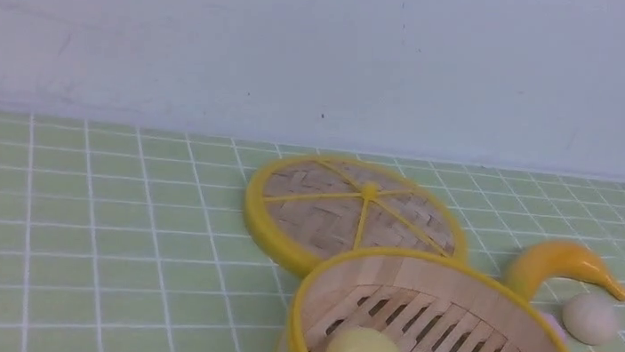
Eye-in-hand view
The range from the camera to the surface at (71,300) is 60.3 cm.
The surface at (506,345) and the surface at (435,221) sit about 19.1 cm from each other.
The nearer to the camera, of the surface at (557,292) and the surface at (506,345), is the surface at (506,345).
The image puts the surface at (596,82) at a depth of 96.5 cm.
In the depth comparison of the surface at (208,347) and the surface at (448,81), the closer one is the surface at (208,347).
